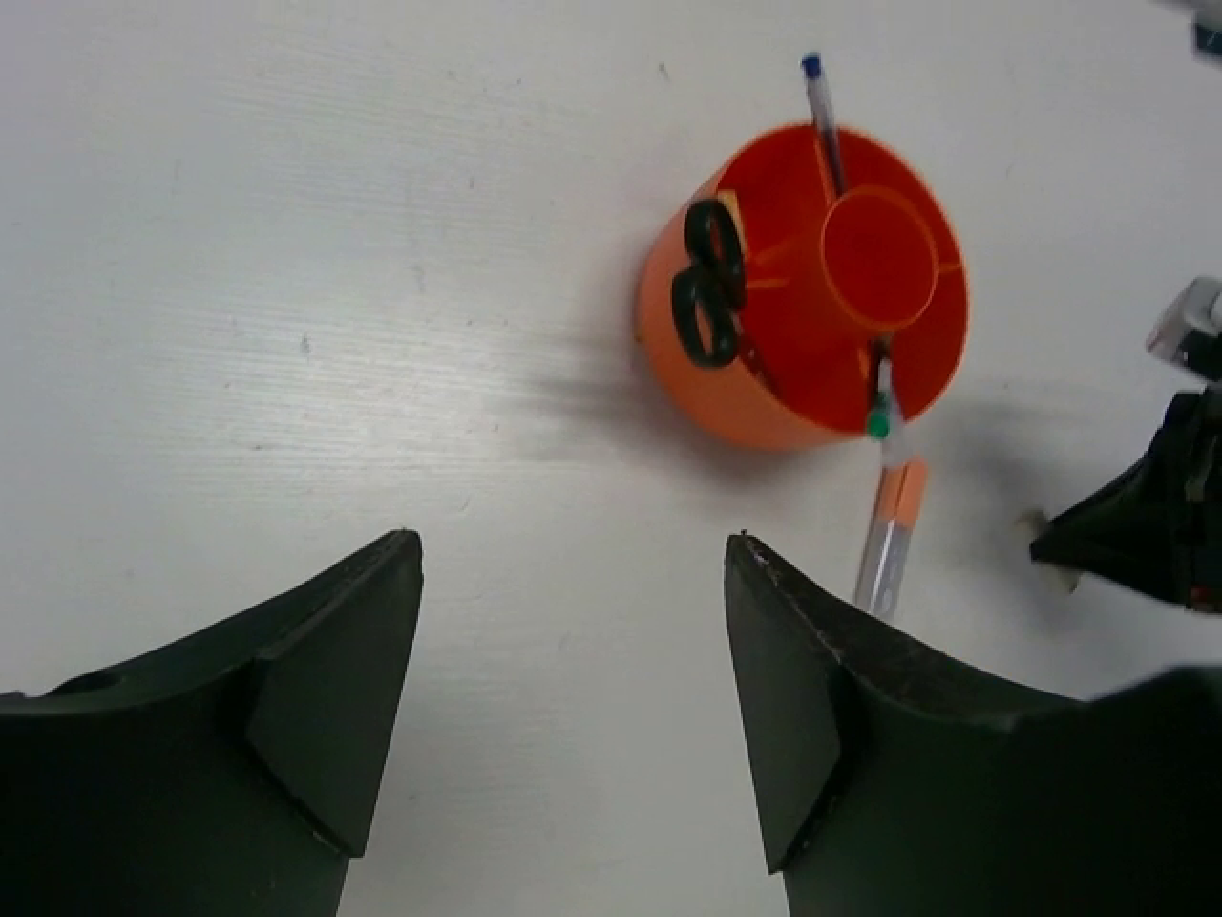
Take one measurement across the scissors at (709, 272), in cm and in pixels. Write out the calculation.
Actual span ~ 6.1 cm
Edges: (709, 199), (709, 367)
Span in pixels = 367 - 199 = 168 px
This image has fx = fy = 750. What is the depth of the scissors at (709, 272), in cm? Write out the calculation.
Depth = focal length * actual span / span in pixels = 750 * 6.1 / 168 = 27.2 cm
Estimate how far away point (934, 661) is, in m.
0.084
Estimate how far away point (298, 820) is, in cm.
9.1
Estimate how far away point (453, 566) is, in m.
0.366
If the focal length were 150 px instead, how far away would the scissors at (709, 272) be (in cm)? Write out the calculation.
Depth = focal length * actual span / span in pixels = 150 * 6.1 / 168 = 5.4 cm
